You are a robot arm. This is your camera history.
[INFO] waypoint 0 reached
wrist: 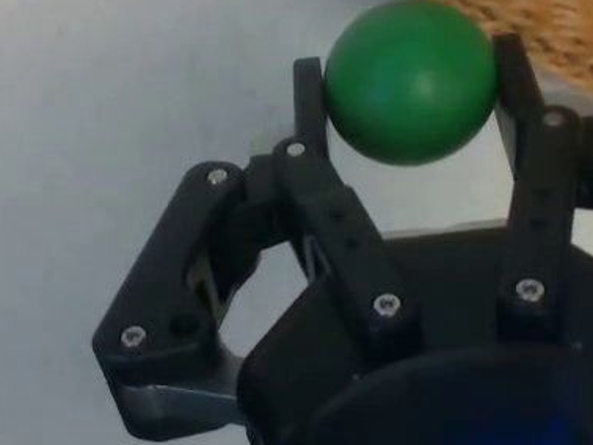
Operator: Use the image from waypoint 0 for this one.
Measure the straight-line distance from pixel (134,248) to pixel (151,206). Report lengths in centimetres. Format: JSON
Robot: {"value_cm": 2.7}
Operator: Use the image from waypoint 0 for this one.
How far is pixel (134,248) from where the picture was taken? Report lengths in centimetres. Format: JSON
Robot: {"value_cm": 46.7}
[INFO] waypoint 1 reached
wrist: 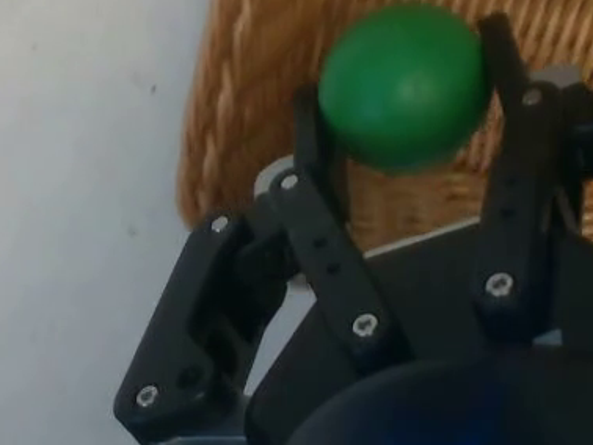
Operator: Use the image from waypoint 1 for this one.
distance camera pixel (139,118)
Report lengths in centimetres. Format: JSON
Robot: {"value_cm": 35.8}
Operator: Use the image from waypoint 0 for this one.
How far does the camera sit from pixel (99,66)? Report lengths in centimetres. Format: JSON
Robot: {"value_cm": 41.1}
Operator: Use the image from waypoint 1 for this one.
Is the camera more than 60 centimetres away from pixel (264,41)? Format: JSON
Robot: {"value": false}
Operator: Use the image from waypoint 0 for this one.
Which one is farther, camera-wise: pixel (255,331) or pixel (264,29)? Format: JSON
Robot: {"value": "pixel (255,331)"}
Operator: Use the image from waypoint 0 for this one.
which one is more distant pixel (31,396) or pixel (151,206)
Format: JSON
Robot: {"value": "pixel (31,396)"}
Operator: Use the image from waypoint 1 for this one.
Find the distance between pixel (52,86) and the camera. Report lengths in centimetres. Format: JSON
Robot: {"value_cm": 35.2}
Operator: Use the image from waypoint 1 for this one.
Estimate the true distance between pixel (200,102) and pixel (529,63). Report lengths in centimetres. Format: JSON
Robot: {"value_cm": 11.5}
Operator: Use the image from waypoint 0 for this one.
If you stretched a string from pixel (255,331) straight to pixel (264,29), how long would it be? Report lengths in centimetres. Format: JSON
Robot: {"value_cm": 16.8}
